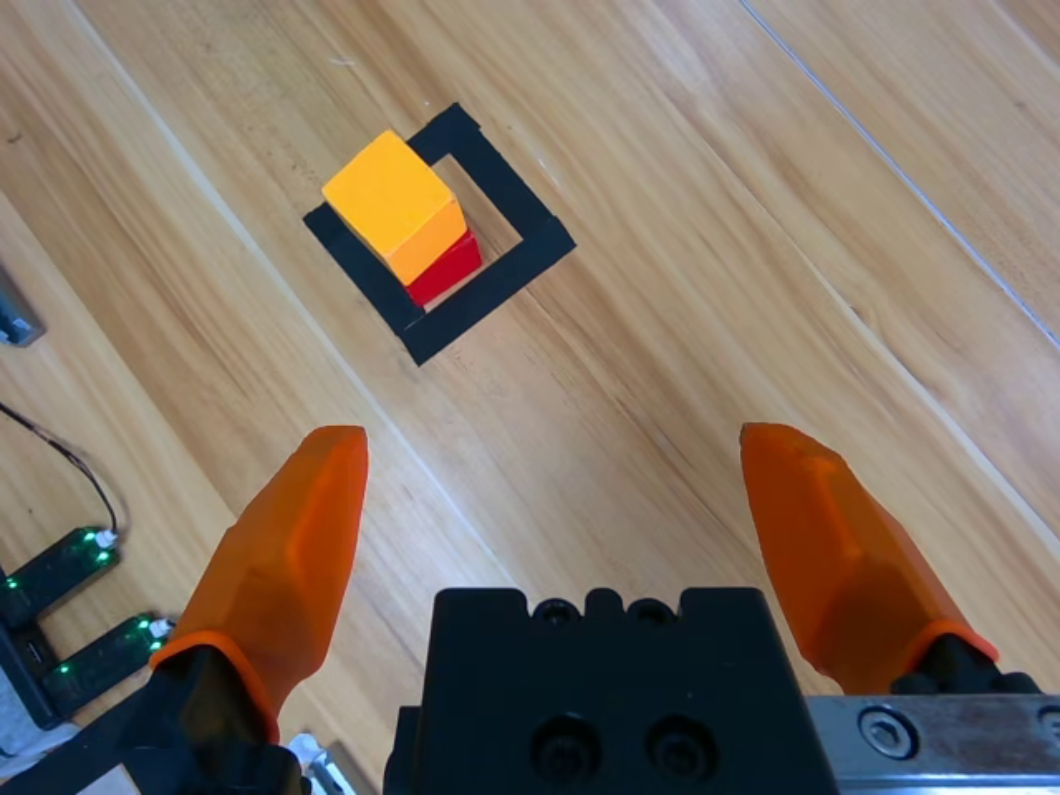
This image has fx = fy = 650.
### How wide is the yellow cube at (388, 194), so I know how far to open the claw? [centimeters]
5.1 centimetres

